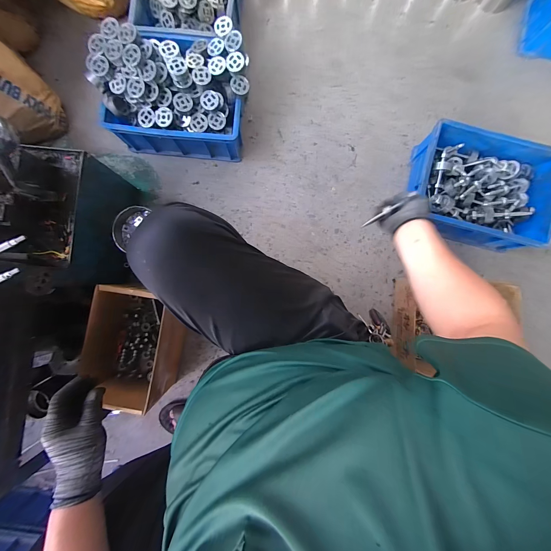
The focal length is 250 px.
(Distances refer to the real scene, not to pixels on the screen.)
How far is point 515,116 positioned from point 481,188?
396mm

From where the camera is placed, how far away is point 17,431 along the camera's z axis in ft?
1.665

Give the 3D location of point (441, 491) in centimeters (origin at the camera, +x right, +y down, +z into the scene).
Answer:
(9.6, 12.4, 14.5)

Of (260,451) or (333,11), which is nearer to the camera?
(260,451)

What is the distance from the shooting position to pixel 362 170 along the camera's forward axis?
88.1 cm

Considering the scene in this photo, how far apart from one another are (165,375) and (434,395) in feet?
2.329

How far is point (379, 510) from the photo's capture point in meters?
0.154

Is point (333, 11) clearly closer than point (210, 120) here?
No

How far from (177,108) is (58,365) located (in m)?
0.847

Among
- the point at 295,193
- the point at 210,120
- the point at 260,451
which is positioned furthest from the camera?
the point at 295,193

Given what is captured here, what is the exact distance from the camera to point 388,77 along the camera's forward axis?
90.8cm

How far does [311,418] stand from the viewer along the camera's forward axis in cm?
23.5

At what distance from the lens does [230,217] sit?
0.865 metres

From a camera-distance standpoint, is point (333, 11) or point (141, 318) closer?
point (141, 318)

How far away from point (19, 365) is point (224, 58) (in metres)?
0.895

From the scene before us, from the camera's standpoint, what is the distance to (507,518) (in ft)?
0.413

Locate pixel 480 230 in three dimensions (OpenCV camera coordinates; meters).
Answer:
(0.624, -0.137, 0.764)

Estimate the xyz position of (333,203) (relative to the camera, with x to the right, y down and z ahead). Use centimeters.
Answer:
(20.2, -25.1, 87.8)

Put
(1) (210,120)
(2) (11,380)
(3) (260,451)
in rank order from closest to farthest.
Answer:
(3) (260,451)
(2) (11,380)
(1) (210,120)

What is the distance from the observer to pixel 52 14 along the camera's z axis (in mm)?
923

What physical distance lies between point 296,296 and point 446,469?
283mm

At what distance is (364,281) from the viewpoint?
34.39 inches

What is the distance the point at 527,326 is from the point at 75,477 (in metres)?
1.353
